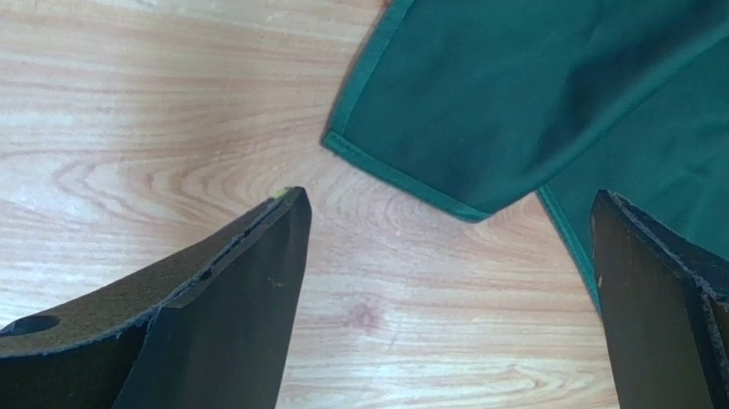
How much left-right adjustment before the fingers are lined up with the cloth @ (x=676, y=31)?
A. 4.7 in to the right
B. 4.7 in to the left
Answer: A. 4.7 in to the right
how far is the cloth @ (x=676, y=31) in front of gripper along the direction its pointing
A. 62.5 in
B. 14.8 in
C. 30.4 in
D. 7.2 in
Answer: D. 7.2 in
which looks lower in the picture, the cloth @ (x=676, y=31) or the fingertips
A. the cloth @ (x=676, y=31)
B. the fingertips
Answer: B. the fingertips
